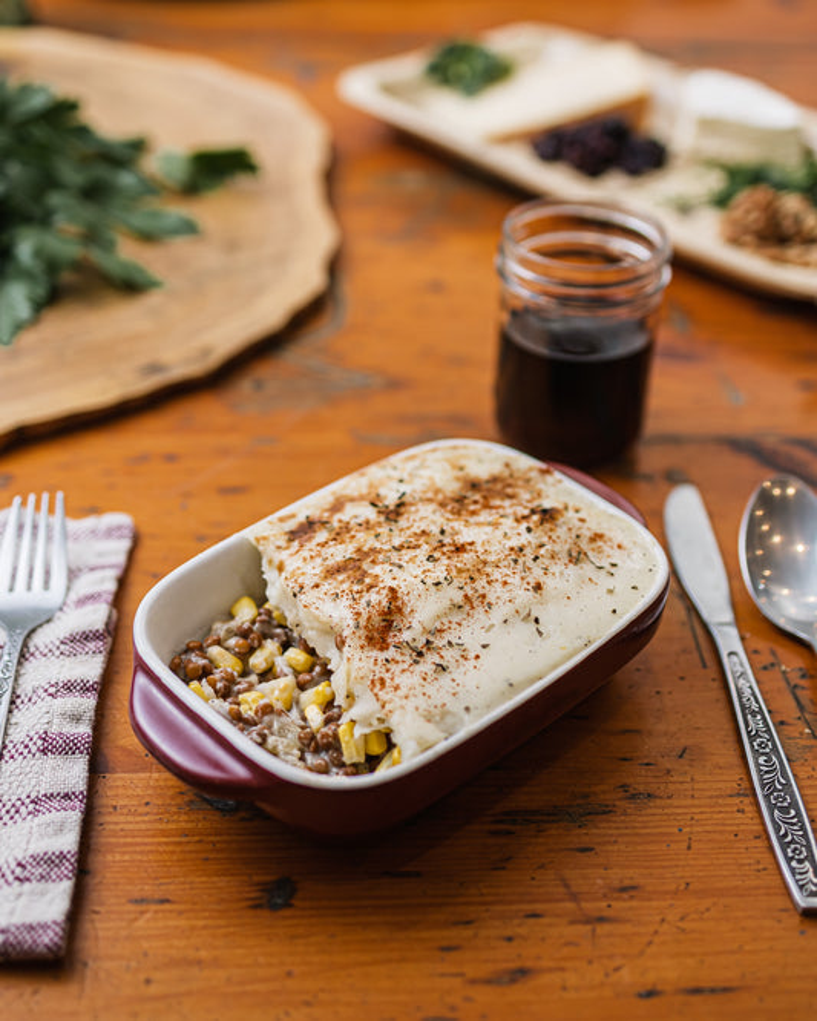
What's the range from the camera to the green herb garnish on plate at column 468, row 66 in mm? No need to be exact.
Answer: 859
How far away from the viewer does the cheese wedge at column 736, row 121 sit in mm? No need to be exact.
Answer: 791
What's the range from the camera to the glass mason jar in mm? No need to be exact.
Answer: 615
